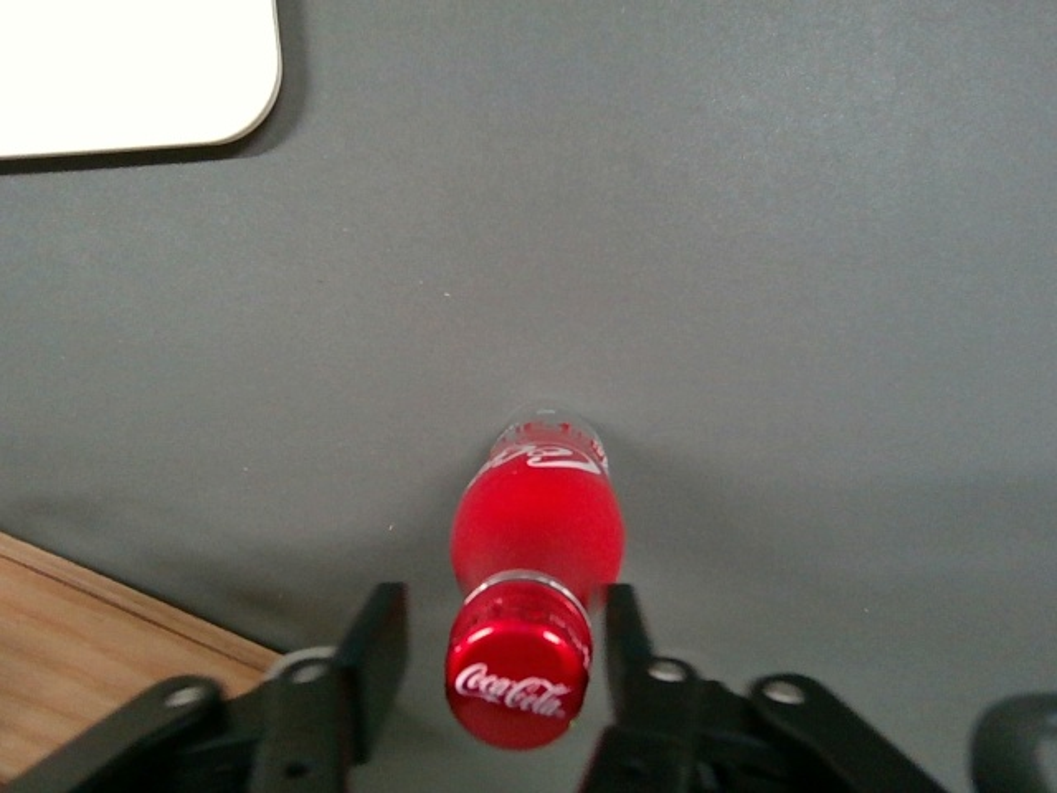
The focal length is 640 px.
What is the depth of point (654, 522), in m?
0.311
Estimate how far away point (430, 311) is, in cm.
29.8
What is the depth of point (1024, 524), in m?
0.306
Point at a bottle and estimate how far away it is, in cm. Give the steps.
Location: (537, 532)
Edges: (456, 575), (611, 581)
Apparent size = √((611 - 456)² + (581 - 575)²) = 155 px
Real size ≈ 4.2 cm
Depth = focal length · real size / apparent size = 640 · 4.2 / 155 = 17.3 cm
